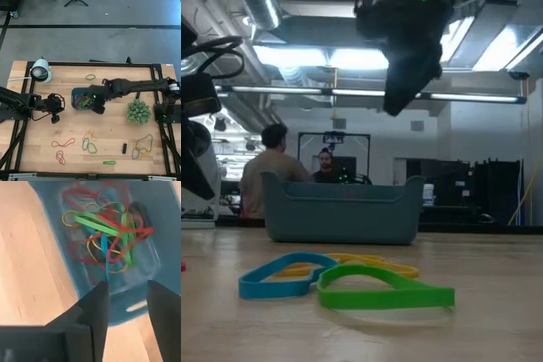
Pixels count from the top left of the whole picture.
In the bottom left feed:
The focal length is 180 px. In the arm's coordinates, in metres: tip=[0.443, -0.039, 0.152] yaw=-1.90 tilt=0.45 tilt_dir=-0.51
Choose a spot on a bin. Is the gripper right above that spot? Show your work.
Bin: pixel (175, 243)
Where the gripper would land: (104, 283)
Gap right in the picture ≈ 0.085 m
Gap up in the picture ≈ 0.050 m
Picture right, in the arm's axes = (cos(yaw), sin(yaw)) = (cos(-1.90), sin(-1.90)) = (-0.323, -0.946)
Picture up, in the arm's axes = (-sin(yaw), cos(yaw)) = (0.946, -0.323)
Move = gap right · picture right + gap up · picture up = 0.085 · (-0.323, -0.946) + 0.050 · (0.946, -0.323) = (0.020, -0.097) m
Target = tip + move = (0.443, -0.039) + (0.020, -0.097) = (0.463, -0.136) m
Length of the move = √(0.020² + (-0.097)²) = 0.099 m
Lined up (within 0.02 m)? 0.099 ≥ 0.02, so no
